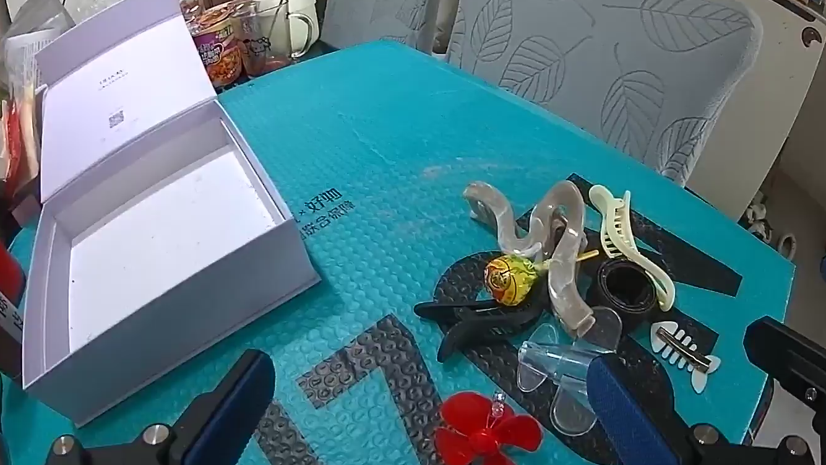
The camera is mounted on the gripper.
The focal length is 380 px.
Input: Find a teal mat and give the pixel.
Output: (379, 171)
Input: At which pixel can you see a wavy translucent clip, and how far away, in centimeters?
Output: (559, 239), 22 cm
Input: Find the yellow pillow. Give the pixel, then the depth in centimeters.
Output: No yellow pillow in view, so I can't say.
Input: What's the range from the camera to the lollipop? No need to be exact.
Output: The lollipop sits 19 cm from the camera.
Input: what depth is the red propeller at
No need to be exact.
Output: The red propeller sits 15 cm from the camera.
